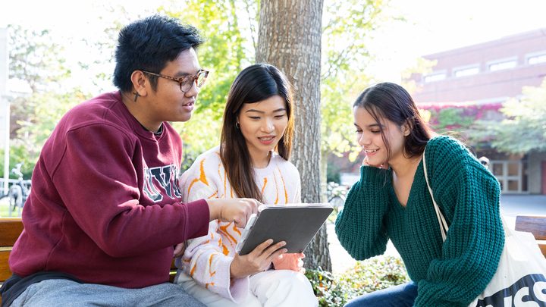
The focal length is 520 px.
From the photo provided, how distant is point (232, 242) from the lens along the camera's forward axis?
257 centimetres

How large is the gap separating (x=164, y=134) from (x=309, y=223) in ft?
2.79

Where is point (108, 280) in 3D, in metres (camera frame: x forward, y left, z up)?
(2.12, 0.66, -0.51)

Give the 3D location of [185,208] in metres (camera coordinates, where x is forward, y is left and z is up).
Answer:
(2.02, 0.34, -0.21)

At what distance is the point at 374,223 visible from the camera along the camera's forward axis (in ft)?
8.89

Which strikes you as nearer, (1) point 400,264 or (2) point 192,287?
(2) point 192,287

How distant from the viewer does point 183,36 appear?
7.52 ft

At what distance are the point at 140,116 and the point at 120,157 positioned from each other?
368mm

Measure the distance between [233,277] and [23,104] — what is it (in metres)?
27.7

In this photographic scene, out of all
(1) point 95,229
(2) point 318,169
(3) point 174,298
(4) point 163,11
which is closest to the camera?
(1) point 95,229

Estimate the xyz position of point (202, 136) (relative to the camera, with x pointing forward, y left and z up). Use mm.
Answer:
(11977, 1624, 399)

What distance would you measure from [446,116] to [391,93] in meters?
25.8

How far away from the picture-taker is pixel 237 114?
269cm

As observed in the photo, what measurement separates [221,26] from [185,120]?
6964mm

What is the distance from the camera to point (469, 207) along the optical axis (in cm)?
219

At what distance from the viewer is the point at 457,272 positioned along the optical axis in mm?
2160

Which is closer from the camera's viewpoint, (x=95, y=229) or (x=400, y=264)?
(x=95, y=229)

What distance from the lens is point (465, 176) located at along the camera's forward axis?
7.27 feet

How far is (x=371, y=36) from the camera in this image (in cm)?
984

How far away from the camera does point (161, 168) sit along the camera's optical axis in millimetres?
2406

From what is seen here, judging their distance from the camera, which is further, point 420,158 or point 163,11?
point 163,11

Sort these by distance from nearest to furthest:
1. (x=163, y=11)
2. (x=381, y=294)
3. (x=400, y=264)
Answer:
(x=381, y=294), (x=400, y=264), (x=163, y=11)

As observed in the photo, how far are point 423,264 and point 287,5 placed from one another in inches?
102
